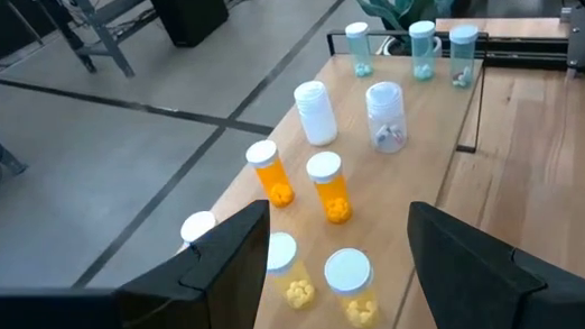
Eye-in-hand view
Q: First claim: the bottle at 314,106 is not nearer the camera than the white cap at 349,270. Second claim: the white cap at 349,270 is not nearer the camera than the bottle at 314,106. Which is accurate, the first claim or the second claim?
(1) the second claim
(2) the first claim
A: (2) the first claim
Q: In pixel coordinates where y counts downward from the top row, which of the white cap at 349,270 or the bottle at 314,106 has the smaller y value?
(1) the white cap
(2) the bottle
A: (2) the bottle
